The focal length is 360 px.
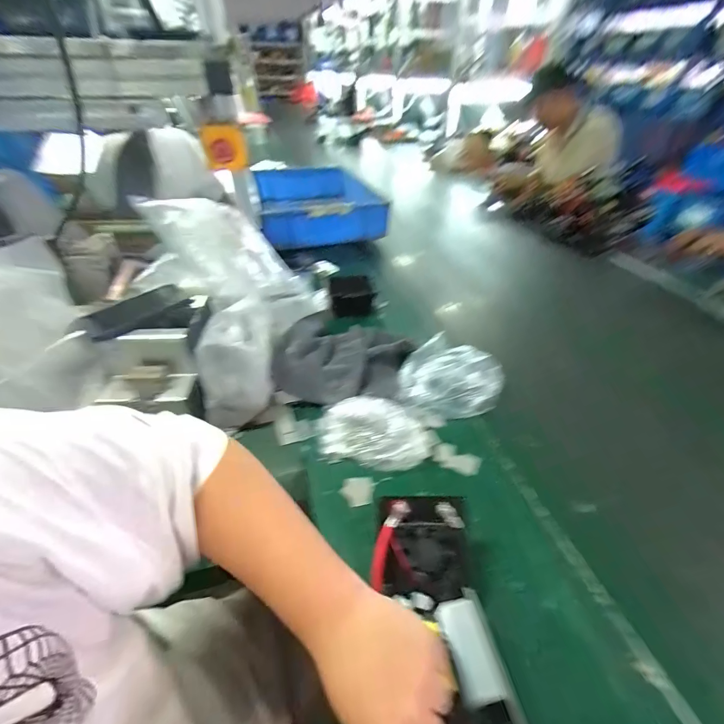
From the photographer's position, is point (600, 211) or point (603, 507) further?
point (600, 211)

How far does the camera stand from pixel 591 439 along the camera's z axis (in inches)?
46.30

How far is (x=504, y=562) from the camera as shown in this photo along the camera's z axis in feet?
1.334

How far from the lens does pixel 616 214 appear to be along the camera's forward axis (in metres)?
1.291

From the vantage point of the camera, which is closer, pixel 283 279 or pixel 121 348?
pixel 121 348

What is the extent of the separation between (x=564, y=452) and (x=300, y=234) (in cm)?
113.1

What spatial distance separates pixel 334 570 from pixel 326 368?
1.239ft

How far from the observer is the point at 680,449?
3.430 feet

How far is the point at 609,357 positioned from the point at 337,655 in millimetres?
1198

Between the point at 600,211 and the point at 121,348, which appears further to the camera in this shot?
the point at 600,211

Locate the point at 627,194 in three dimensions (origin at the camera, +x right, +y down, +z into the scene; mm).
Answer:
(949, -596, 1306)

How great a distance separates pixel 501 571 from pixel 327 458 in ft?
0.845

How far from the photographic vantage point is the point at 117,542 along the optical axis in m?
0.224

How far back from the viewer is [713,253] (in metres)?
1.067

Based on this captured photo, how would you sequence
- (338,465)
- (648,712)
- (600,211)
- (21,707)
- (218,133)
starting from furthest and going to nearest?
(600,211)
(218,133)
(338,465)
(648,712)
(21,707)

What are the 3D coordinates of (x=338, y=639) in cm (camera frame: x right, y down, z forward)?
(-1.8, 20.5, 25.6)

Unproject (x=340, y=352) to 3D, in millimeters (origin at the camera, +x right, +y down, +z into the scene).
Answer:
(-41, -16, 662)

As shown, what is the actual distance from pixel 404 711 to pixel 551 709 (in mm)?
201

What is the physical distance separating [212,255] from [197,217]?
111mm

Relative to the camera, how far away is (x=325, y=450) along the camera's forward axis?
51.9 centimetres

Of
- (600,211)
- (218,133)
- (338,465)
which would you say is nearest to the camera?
(338,465)

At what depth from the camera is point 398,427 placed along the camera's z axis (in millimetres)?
527

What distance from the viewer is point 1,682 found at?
14.8cm
